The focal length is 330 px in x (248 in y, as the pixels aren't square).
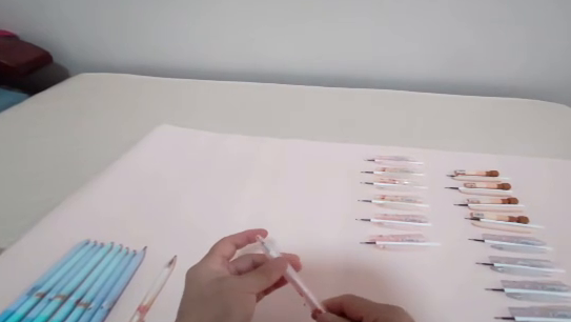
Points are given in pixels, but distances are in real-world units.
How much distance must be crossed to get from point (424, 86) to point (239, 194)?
581 mm

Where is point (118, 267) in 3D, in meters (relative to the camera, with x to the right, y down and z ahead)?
(-0.196, 0.169, 0.446)

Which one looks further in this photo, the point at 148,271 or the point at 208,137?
the point at 208,137

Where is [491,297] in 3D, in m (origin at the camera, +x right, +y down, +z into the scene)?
(0.242, 0.211, 0.386)

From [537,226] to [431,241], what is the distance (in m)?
0.165

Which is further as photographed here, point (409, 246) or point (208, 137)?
point (208, 137)

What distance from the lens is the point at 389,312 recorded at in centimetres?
26.5

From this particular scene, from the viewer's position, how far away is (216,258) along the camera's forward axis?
30.3 centimetres

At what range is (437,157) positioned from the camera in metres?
0.583

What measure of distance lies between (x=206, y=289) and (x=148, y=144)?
445mm

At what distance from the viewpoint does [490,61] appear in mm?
719

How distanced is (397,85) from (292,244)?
580 mm

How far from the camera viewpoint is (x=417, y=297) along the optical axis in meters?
0.393

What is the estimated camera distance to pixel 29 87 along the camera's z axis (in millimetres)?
875

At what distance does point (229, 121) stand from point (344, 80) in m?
0.335

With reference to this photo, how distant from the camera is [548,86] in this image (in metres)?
0.762

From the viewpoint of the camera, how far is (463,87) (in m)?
0.773

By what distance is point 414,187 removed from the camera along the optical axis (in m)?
0.527

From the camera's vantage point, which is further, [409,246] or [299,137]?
[299,137]

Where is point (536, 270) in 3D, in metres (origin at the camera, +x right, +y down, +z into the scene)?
(0.317, 0.183, 0.404)

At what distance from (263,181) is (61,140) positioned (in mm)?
391
